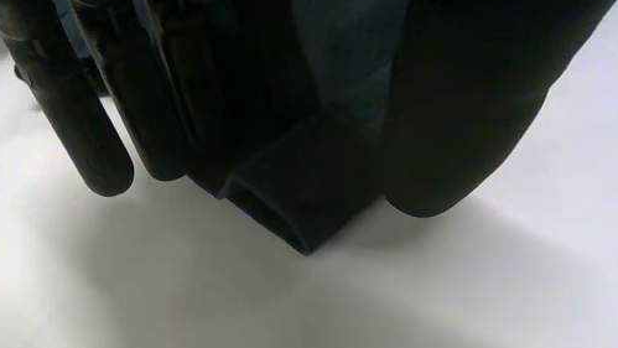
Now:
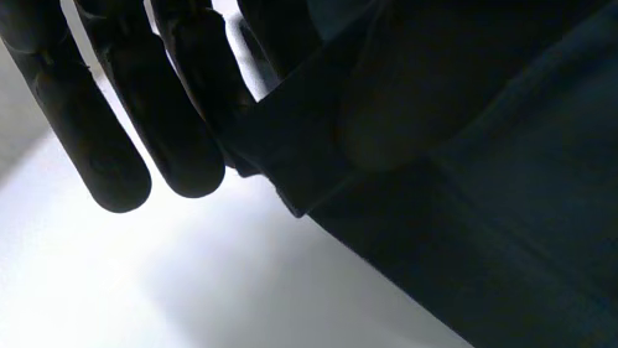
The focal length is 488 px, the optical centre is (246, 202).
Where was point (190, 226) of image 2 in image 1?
[6, 104]
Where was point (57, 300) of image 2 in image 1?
out of view
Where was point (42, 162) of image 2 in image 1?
out of view
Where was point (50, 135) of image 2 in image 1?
out of view
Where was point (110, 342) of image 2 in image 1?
out of view
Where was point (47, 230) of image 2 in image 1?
out of view
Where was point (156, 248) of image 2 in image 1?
out of view
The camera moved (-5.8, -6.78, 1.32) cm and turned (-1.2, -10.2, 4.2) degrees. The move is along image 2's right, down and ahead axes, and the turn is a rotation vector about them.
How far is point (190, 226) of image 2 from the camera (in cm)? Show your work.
Match in image 1: (6, 104)
Lens distortion: small
With the camera's turn undone = (6, 104) rotated by (1.2, 10.2, -4.2) degrees = (99, 114)
Disparity in y = 114 - 226 = -112 px
Pixels from centre = 114 - 202 = -88 px
Depth = (focal length * move down - pixels from centre * move ahead) / disparity = (488 * (-6.78) - (-88) * 1.32) / (-112) = (-3308.64 - (-116.16)) / (-112) = -3192.48 / (-112) = 28.5 cm
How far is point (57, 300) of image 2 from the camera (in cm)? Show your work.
Match in image 1: out of view, so can't triangulate
Depth ≈ 31.8 cm
